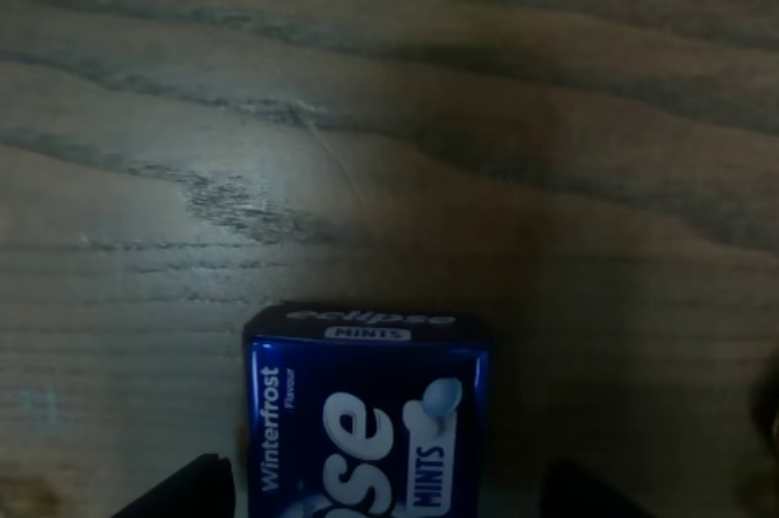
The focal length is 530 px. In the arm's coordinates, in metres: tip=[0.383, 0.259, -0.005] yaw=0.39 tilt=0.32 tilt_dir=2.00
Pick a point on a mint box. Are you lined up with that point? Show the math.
Mint box: at (366, 435)
Where the gripper would land: (399, 456)
Offset right in the picture ≈ -0.005 m
Offset up in the picture ≈ 0.012 m
Picture right, in the arm's axes = (cos(yaw), sin(yaw)) = (cos(0.39), sin(0.39)) = (0.925, 0.380)
Picture up, in the arm's axes = (-sin(yaw), cos(yaw)) = (-0.380, 0.925)
Move = offset right * picture right + offset up * picture up = -0.005 * (0.925, 0.380) + 0.012 * (-0.380, 0.925) = (-0.009, 0.009) m
New position = tip + move = (0.383, 0.259) + (-0.009, 0.009) = (0.374, 0.268) m
Length of the move = sqrt((-0.009)^2 + 0.009^2) = 0.013 m
Lined up (within 0.02 m)? 0.013 < 0.02, so yes
